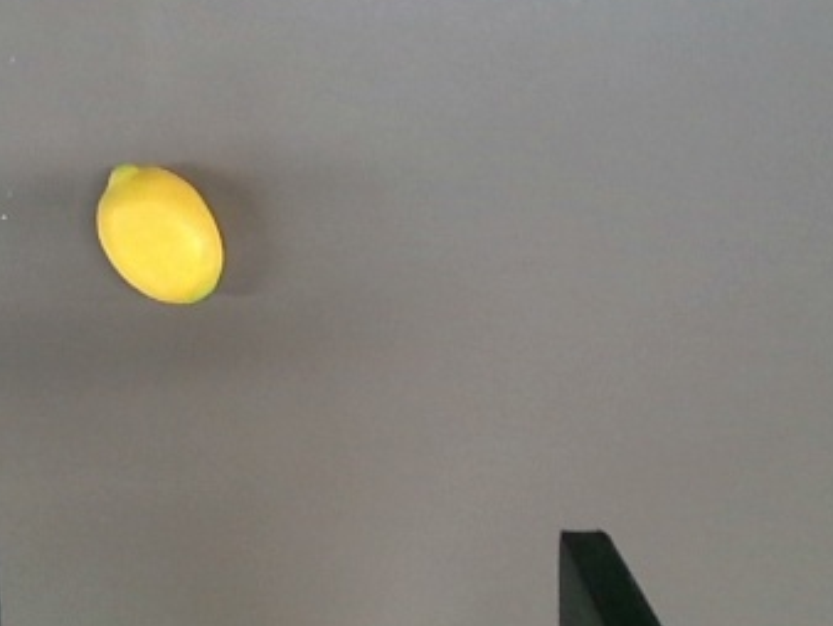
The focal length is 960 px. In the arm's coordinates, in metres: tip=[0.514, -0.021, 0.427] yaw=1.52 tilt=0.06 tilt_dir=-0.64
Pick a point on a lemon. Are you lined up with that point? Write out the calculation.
Lemon: at (163, 247)
Spot straight below the gripper: (340, 184)
Gap right in the image ~ -0.100 m
Gap up in the image ~ -0.027 m
Image right, in the arm's axes = (cos(yaw), sin(yaw)) = (cos(1.52), sin(1.52)) = (0.051, 0.999)
Image up, in the arm's axes = (-sin(yaw), cos(yaw)) = (-0.999, 0.051)
Move = gap right * image right + gap up * image up = -0.100 * (0.051, 0.999) + (-0.027) * (-0.999, 0.051) = (0.022, -0.101) m
Target = tip + move = (0.514, -0.021) + (0.022, -0.101) = (0.536, -0.122) m
Distance to move = sqrt(0.022**2 + (-0.101)**2) = 0.103 m
Lined up (within 0.02 m)? 0.103 >= 0.02, so no
